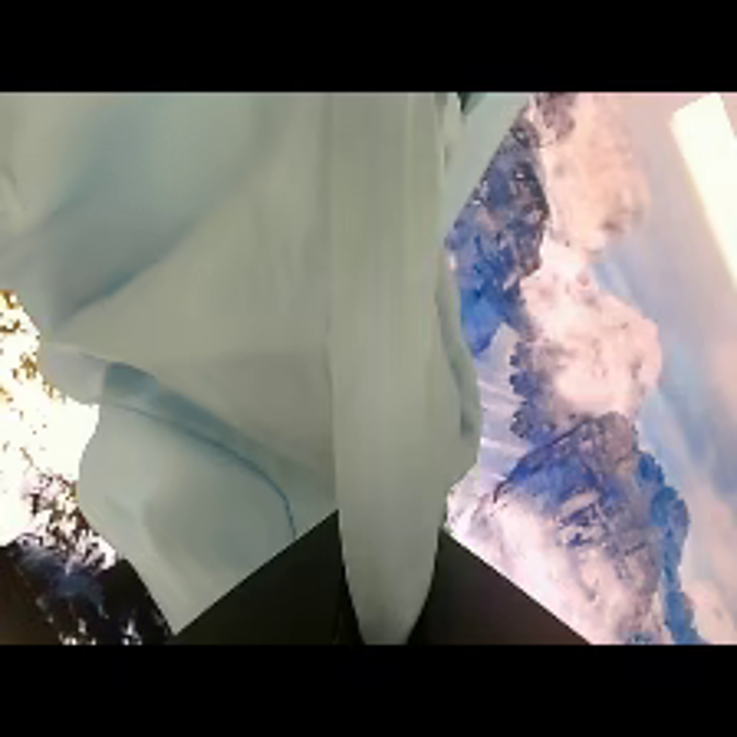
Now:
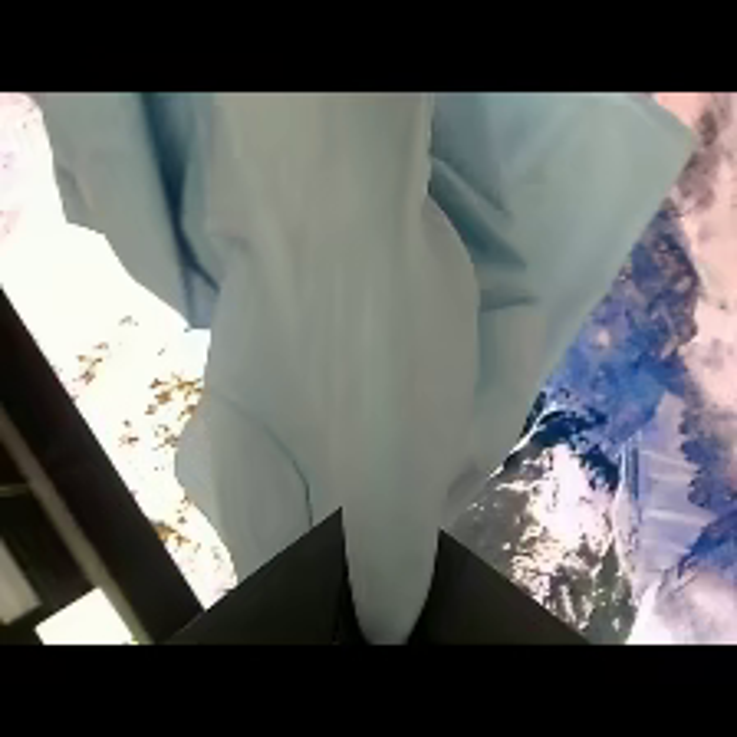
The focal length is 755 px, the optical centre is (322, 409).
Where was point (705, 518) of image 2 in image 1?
[523, 448]
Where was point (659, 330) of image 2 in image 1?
[505, 260]
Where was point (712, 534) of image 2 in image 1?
[527, 464]
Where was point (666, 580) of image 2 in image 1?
[481, 505]
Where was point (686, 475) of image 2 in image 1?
[510, 406]
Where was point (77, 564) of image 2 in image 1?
out of view
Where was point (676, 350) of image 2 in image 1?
[518, 282]
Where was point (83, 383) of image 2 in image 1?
out of view
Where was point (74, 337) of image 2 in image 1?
out of view
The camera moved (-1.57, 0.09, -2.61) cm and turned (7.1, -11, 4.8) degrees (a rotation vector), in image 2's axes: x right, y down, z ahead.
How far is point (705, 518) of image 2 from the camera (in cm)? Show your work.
Match in image 1: (523, 448)
Lens distortion: small
Corrected for the turn = (523, 448) rotated by (-7.1, 11, -4.8) degrees = (700, 525)
Parallax in y = 525 − 518 = 7 px, too small to triangulate
Estimated depth ≈ 53.6 cm
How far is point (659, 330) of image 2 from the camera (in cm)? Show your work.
Match in image 1: (505, 260)
Lens distortion: small
Corrected for the turn = (505, 260) rotated by (-7.1, 11, -4.8) degrees = (653, 327)
Parallax in x = 653 − 659 = -6 px, too small to triangulate
Estimated depth ≈ 54.0 cm
